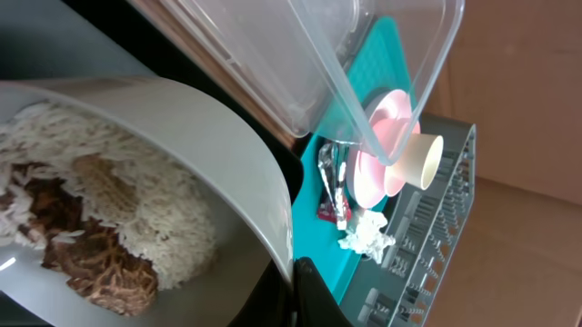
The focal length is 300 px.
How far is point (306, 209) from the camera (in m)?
0.363
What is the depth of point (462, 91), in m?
0.704
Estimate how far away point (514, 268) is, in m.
0.962
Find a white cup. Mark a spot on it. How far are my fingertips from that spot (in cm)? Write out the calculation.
Where the fingertips would meet: at (288, 268), depth ~ 9.5 cm
White cup: at (415, 168), depth ~ 38.2 cm
Ahead = object depth - fingertip depth = 38.2 - 9.5 = 28.7 cm
Right of the fingertips ~ 16.1 cm
Down from the fingertips ~ -2.8 cm
Straight-line distance = sqrt(ahead**2 + right**2 + down**2) = sqrt(28.7**2 + 16.1**2 + (-2.8)**2) = 33.0 cm
